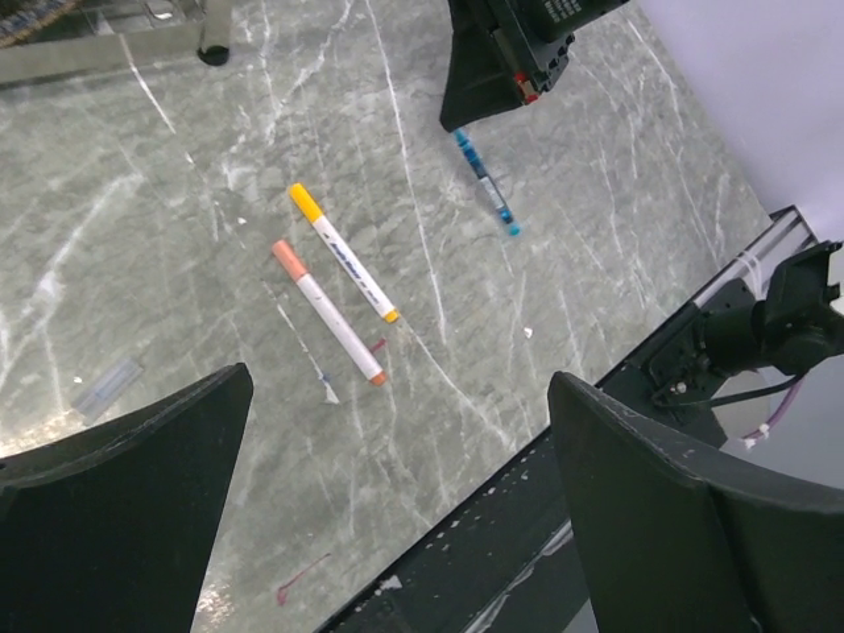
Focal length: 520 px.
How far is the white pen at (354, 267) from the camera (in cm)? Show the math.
Real span ≈ 12.3 cm
Edges: (293, 186), (394, 320)
Span in the image = √((394 - 293)² + (320 - 186)²) = 168 px
Distance from the camera = focal length · real span / span in the image = 520 · 12.3 / 168 = 38.1 cm
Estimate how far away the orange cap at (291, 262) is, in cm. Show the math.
Real span ≈ 3.0 cm
Edges: (276, 242), (301, 276)
Span in the image = √((301 - 276)² + (276 - 242)²) = 42 px
Distance from the camera = focal length · real span / span in the image = 520 · 3.0 / 42 = 37.1 cm
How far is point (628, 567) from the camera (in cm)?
9.1
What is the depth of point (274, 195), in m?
0.377
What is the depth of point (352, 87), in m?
0.430
